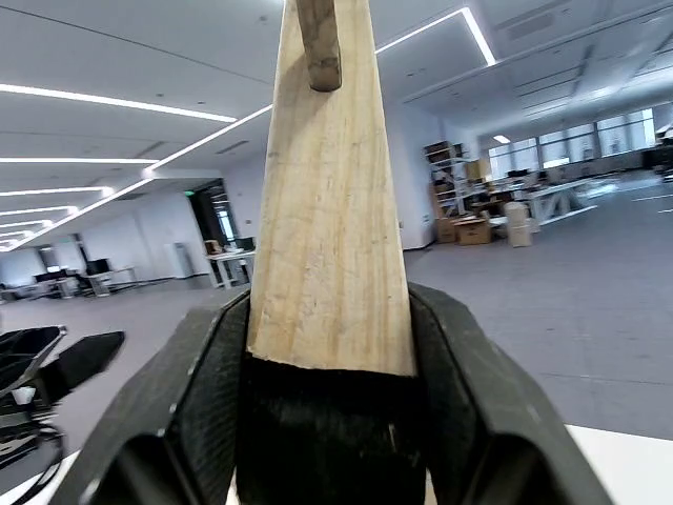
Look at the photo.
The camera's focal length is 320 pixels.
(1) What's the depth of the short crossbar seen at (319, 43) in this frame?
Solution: 10.3 centimetres.
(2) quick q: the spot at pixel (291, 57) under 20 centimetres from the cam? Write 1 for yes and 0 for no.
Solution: 1
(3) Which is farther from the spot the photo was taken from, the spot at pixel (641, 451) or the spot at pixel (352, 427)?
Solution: The spot at pixel (641, 451).
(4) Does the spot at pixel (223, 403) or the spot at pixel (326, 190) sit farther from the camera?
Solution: The spot at pixel (326, 190).
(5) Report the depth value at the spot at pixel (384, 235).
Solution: 8.7 centimetres.
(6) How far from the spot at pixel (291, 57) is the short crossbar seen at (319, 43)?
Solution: 2.0 centimetres.
